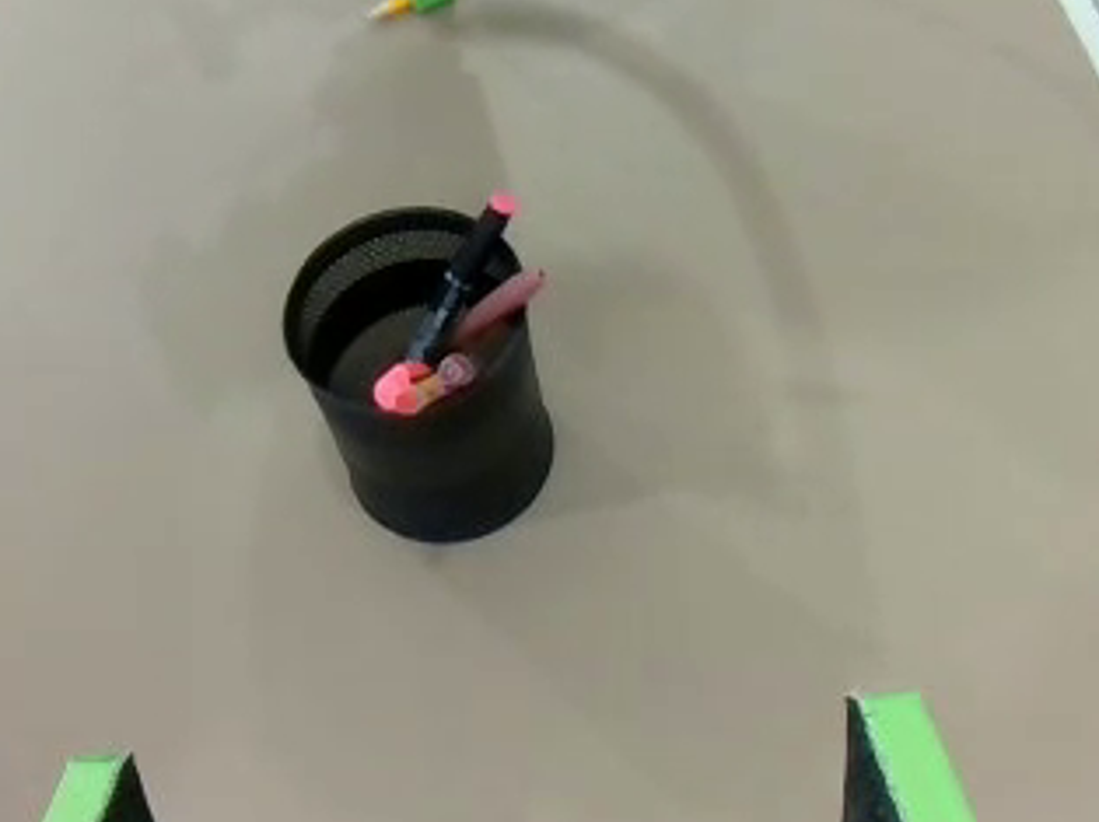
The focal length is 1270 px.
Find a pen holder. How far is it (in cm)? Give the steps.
Location: (446, 473)
Endpoints: (352, 224), (496, 528)
Apparent size = sqrt((496 - 352)^2 + (528 - 224)^2) = 336 px
Real size ≈ 12.5 cm
Distance from the camera = focal length * real size / apparent size = 1270 * 12.5 / 336 = 47.2 cm
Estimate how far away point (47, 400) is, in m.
0.54
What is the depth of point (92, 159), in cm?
61.6
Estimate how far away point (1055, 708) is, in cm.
41.4
